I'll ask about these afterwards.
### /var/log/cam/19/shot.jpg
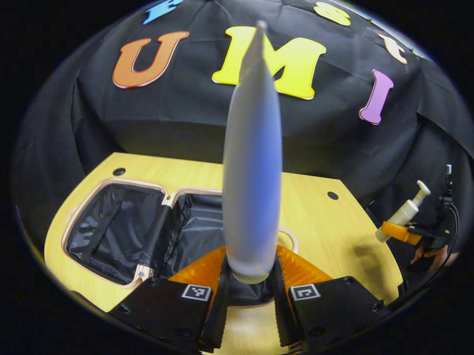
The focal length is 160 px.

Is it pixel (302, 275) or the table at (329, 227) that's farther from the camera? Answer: The table at (329, 227)
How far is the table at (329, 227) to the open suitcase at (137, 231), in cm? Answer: 49.5 cm
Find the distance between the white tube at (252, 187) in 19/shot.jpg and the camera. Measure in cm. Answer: 6.9 cm
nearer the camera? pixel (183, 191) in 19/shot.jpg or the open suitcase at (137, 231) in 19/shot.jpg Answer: The open suitcase at (137, 231) in 19/shot.jpg
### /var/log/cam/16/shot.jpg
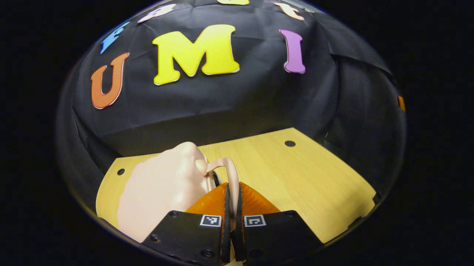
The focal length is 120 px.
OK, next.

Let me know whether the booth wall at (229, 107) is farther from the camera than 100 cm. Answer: No
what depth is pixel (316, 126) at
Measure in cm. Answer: 62.8 cm
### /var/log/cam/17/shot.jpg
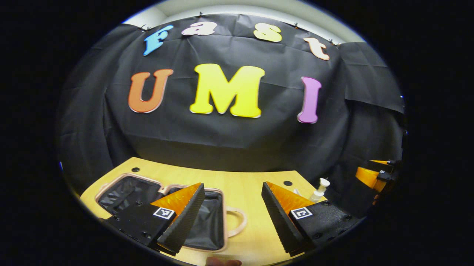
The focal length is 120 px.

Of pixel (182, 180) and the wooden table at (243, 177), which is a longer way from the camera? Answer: The wooden table at (243, 177)
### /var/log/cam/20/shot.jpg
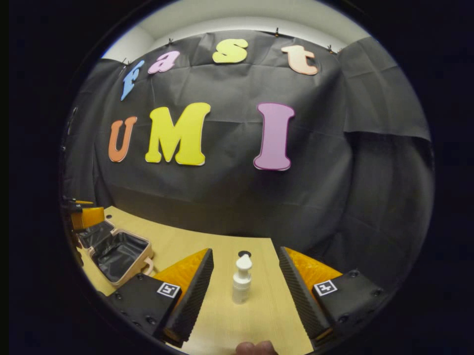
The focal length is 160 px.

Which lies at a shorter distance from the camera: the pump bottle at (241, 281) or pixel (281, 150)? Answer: The pump bottle at (241, 281)
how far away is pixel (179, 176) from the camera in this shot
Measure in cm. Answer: 75.3 cm
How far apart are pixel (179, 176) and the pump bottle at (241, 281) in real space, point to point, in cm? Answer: 59.9 cm
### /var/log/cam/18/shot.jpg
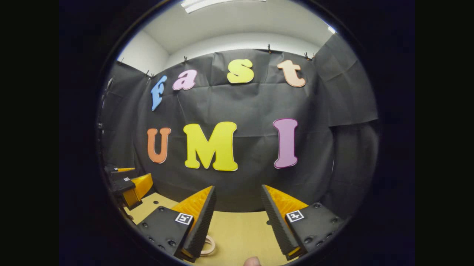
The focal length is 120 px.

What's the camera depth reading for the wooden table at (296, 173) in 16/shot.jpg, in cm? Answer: 31.5 cm
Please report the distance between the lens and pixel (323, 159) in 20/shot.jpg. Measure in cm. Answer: 68.5 cm
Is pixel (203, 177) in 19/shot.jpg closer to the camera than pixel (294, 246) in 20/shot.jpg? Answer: Yes
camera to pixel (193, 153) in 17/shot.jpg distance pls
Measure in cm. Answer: 55.0 cm
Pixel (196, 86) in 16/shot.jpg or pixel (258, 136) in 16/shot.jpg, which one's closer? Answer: Pixel (196, 86) in 16/shot.jpg
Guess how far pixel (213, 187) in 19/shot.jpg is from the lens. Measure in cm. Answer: 47.4 cm
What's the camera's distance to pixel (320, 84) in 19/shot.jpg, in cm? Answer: 37.9 cm
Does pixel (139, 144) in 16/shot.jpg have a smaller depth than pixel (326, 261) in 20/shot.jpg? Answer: Yes
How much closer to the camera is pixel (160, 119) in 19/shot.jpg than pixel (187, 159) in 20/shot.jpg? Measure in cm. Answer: 26.8 cm
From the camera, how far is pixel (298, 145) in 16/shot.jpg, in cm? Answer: 45.3 cm
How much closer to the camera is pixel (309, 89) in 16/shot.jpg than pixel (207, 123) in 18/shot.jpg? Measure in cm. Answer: 23.4 cm
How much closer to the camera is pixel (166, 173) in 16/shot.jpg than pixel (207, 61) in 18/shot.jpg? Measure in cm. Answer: 59.7 cm
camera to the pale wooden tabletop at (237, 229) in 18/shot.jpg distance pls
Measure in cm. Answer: 53.8 cm
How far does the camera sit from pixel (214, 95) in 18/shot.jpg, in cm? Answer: 72.1 cm
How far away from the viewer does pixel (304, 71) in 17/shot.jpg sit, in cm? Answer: 48.9 cm
